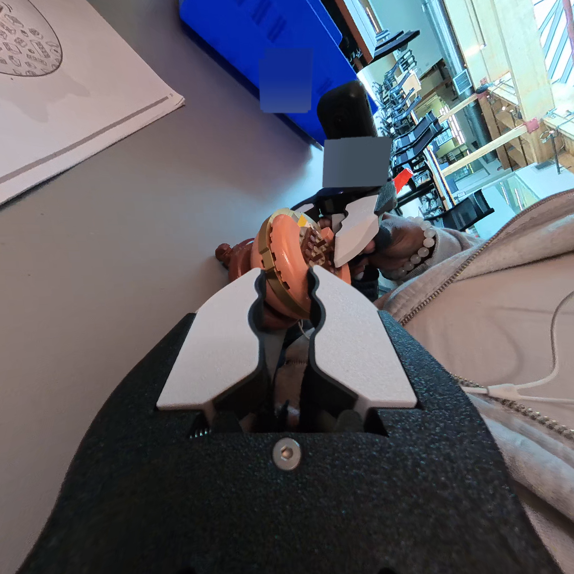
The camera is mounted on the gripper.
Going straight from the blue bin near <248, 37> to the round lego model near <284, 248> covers 12.1in.
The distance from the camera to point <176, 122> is 8.4in.
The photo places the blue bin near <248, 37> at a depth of 11.0in.
